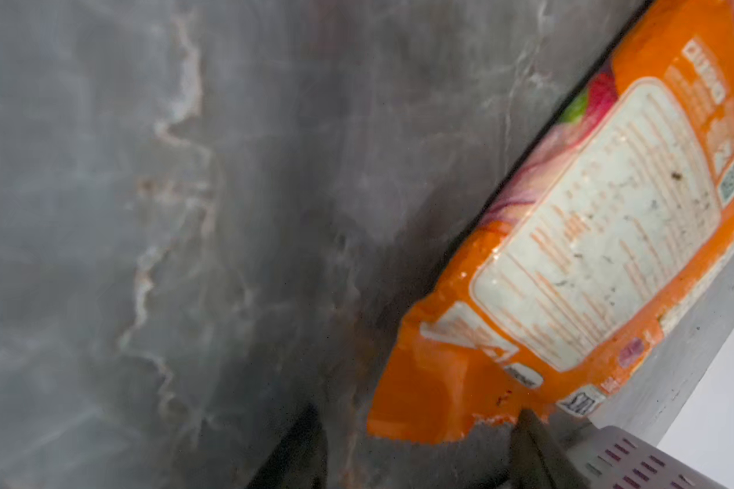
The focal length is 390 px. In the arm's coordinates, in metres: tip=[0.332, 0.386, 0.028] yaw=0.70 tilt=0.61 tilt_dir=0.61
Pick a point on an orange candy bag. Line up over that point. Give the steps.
Orange candy bag: at (606, 235)
Going straight down, the gripper lands at: (408, 425)
Offset right in the picture ~ 0.047 m
Offset up in the picture ~ 0.042 m
Picture right, in the arm's axes = (cos(yaw), sin(yaw)) = (cos(0.70), sin(0.70)) = (0.765, 0.644)
Picture up, in the arm's axes = (-sin(yaw), cos(yaw)) = (-0.644, 0.765)
Move = offset right * picture right + offset up * picture up = 0.047 * (0.765, 0.644) + 0.042 * (-0.644, 0.765) = (0.009, 0.062) m
Target = tip + move = (0.332, 0.386) + (0.009, 0.062) = (0.341, 0.448) m
Length of the move = sqrt(0.009**2 + 0.062**2) = 0.063 m
Lined up already (within 0.02 m)? 0.063 >= 0.02, so no
